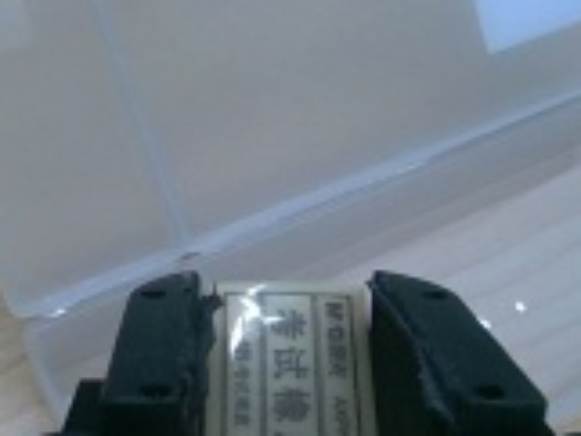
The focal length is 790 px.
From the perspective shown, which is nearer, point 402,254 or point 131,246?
point 131,246

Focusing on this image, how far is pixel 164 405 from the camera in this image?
7.4 cm

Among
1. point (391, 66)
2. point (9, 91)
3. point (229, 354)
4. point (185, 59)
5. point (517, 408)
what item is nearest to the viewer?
point (517, 408)

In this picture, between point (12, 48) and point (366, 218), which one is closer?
point (12, 48)

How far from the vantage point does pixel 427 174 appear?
8.76 inches

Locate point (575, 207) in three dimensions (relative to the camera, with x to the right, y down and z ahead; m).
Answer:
(0.082, -0.002, 0.237)

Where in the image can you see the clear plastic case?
(456, 225)

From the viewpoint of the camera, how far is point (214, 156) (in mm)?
188

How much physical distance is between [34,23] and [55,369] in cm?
7.7

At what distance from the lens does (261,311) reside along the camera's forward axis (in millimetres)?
103

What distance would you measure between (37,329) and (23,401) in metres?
0.021

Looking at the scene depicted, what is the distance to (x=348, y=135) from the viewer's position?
0.679 feet

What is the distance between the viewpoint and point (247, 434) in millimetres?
89

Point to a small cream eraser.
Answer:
(294, 412)

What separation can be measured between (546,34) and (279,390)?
17.9 centimetres

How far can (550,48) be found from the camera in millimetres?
240

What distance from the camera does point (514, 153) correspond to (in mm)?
241

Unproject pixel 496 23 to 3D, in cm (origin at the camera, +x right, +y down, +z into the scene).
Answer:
(5.6, -5.3, 23.1)

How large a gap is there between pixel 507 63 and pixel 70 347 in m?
0.144
